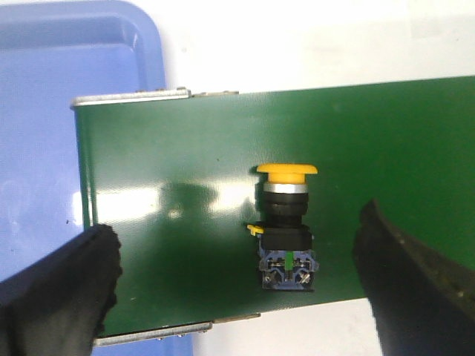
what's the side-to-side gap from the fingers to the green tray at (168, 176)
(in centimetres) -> Roughly 4.2 cm to the left.
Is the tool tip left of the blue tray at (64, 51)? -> Nope.
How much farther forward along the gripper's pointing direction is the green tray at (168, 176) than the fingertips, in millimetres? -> The green tray at (168, 176) is 119 mm ahead.
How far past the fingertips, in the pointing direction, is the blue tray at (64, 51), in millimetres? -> 207 mm forward.
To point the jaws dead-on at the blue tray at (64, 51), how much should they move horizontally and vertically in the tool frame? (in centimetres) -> Move 13.3 cm to the left and 5.2 cm up.
